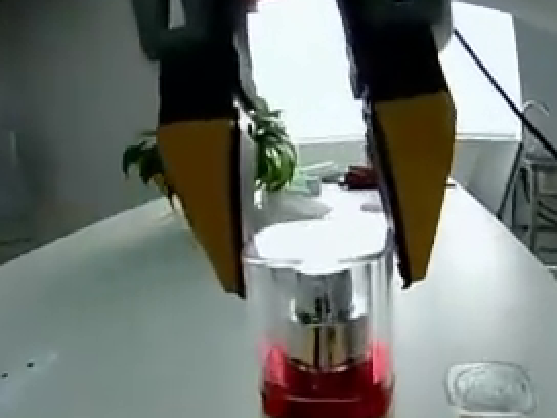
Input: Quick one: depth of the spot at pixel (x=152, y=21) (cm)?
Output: 11.9 cm
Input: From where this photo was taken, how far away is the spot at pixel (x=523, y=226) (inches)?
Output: 77.6 in
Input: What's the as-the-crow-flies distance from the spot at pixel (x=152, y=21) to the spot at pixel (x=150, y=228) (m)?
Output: 1.022 m
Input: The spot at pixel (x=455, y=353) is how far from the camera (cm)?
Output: 34.7 cm
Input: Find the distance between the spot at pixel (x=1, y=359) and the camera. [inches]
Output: 16.6 in
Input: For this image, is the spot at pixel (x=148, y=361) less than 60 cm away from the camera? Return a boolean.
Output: true
